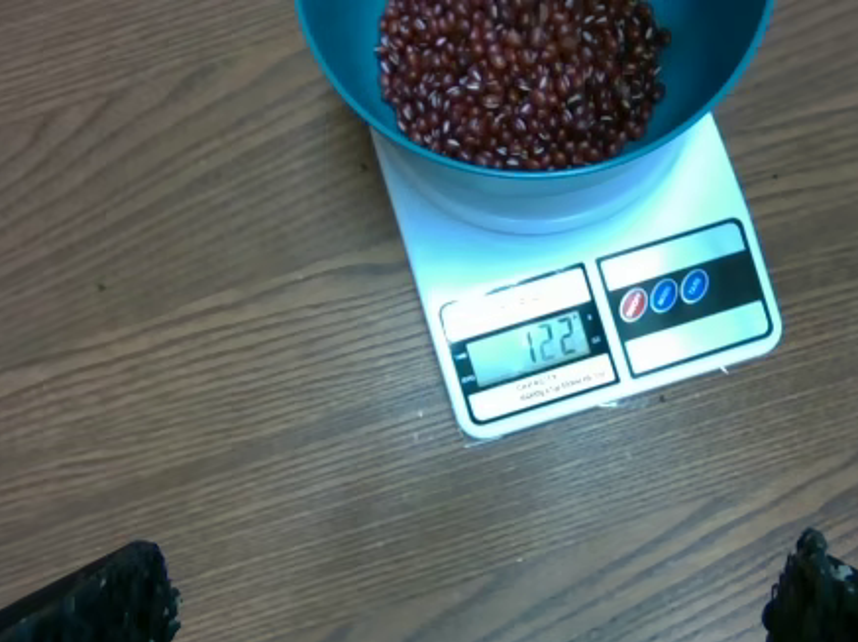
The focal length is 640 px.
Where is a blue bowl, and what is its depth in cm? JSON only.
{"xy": [715, 28], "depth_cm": 24.4}
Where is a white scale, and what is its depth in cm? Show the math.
Position in the image: (586, 313)
Edge pixels: (419, 290), (743, 196)
Size in pixels = sqrt((743 - 419)^2 + (290 - 196)^2) = 337 px
Real size ≈ 15.2 cm
Depth = focal length * real size / size in pixels = 640 * 15.2 / 337 = 28.9 cm
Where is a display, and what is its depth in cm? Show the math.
Position in the image: (542, 344)
Edge pixels: (474, 366), (584, 331)
Size in pixels = sqrt((584 - 474)^2 + (366 - 331)^2) = 115 px
Real size ≈ 5.1 cm
Depth = focal length * real size / size in pixels = 640 * 5.1 / 115 = 28.4 cm
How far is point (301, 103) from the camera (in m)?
0.318
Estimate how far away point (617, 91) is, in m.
0.260
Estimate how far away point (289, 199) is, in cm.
31.1
